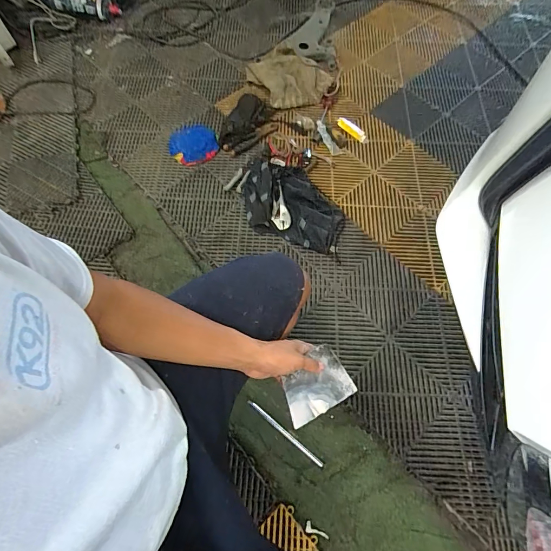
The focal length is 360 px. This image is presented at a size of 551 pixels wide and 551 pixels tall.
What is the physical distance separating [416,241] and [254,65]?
844mm

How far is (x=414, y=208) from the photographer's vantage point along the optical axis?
3.679 ft

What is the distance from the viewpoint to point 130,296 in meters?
0.473

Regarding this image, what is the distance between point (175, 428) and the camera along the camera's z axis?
475 mm

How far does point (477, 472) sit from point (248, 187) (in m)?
0.921

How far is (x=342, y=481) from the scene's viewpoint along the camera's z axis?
0.817m

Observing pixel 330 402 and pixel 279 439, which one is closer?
pixel 330 402

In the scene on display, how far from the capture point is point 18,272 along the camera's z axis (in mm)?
286

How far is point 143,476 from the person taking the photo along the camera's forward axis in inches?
14.90

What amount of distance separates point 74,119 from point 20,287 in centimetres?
119.0

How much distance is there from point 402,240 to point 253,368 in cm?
70.4

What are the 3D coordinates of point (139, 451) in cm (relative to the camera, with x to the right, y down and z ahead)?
(-14.7, 19.1, 38.9)

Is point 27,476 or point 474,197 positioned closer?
point 27,476

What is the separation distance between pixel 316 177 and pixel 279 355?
73.7 centimetres

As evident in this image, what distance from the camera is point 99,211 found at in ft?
3.555

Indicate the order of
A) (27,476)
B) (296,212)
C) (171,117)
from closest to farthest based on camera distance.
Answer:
(27,476)
(296,212)
(171,117)

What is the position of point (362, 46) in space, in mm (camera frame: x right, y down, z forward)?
(367, -962, 1510)

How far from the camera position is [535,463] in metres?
0.378

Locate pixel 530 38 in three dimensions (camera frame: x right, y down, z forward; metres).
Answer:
(1.046, -0.975, 1.478)

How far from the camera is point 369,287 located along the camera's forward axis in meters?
1.001

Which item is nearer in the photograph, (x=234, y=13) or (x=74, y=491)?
(x=74, y=491)

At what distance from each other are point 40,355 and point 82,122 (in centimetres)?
121.3

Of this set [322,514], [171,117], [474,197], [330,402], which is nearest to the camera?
[474,197]
